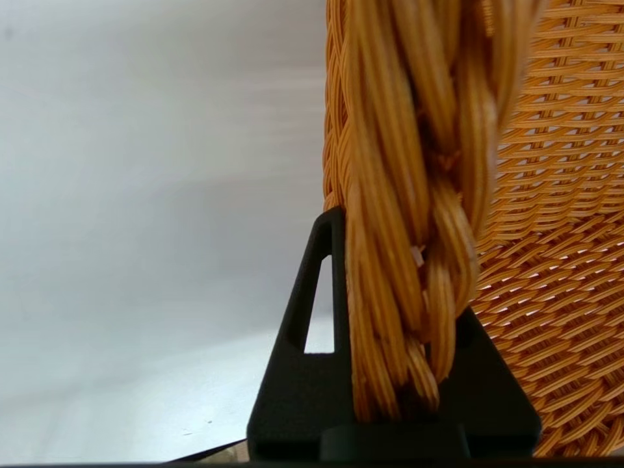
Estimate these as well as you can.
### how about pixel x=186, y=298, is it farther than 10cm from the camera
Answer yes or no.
yes

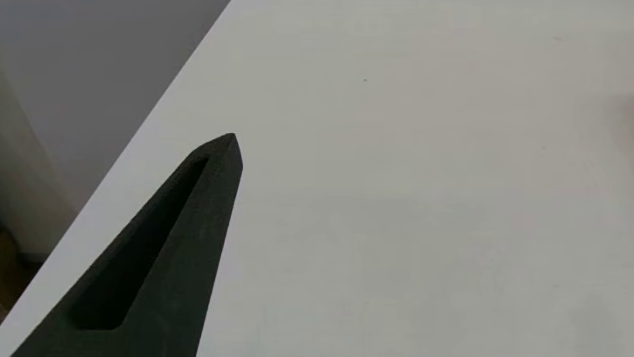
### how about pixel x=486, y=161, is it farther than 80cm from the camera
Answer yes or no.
no

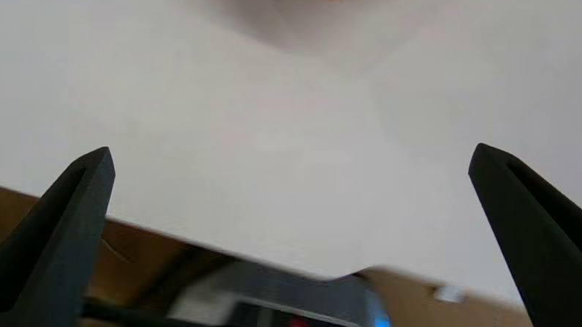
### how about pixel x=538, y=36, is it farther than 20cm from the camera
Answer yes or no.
yes

